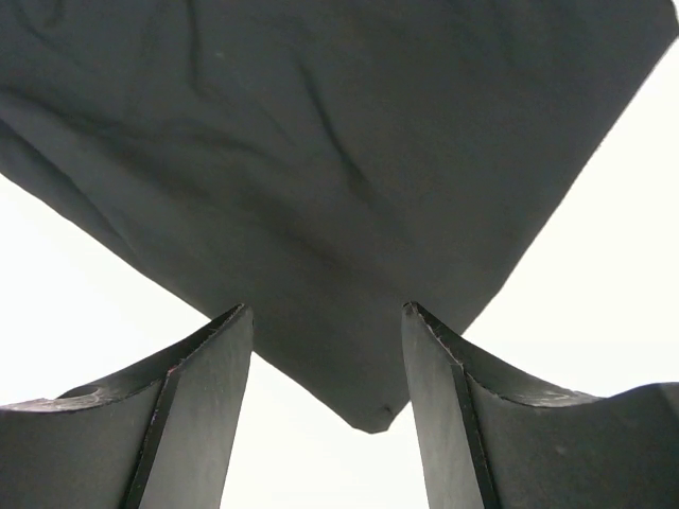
The distance between the lens and the cloth at 318,159 is 23.7 cm.
Along the camera's viewing axis, the surface at 645,271 is 23.0 cm out.
From the look of it, the surface at 435,44 is 21.7 cm from the camera.
The straight-line distance between the surface at 435,44 and the cloth at 318,159 is 8.6 cm.
